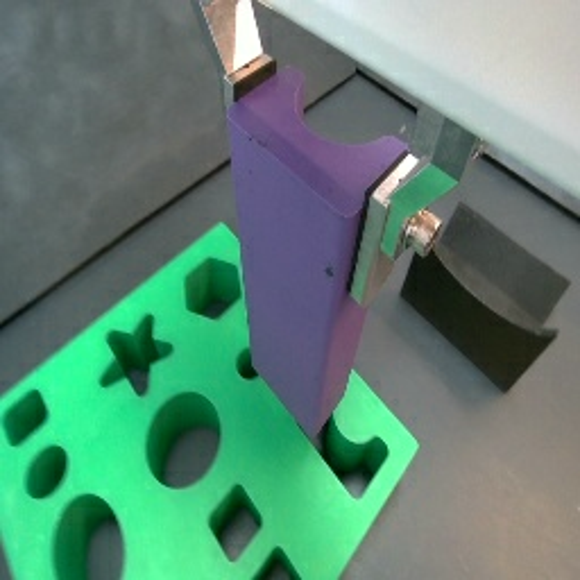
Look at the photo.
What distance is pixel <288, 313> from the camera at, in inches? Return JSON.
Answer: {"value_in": 7}
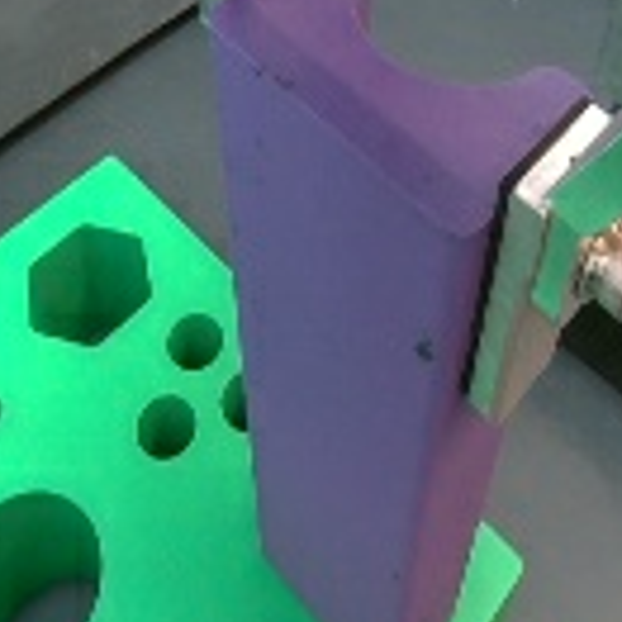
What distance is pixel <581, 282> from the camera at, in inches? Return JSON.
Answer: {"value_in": 4}
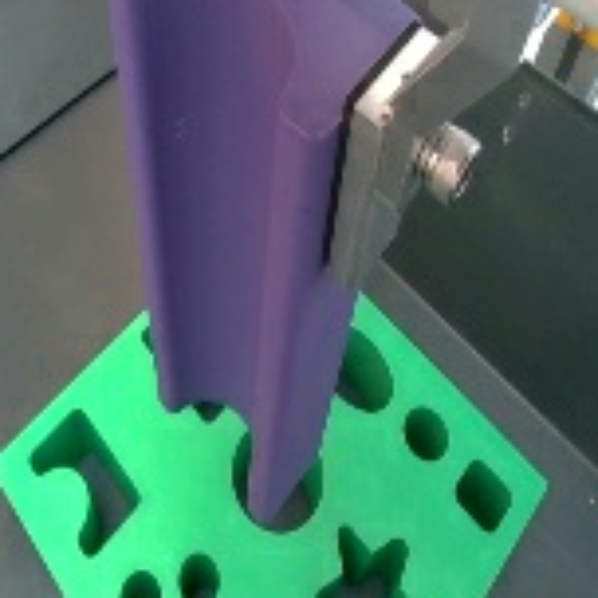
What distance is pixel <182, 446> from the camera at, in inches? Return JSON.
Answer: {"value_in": 14}
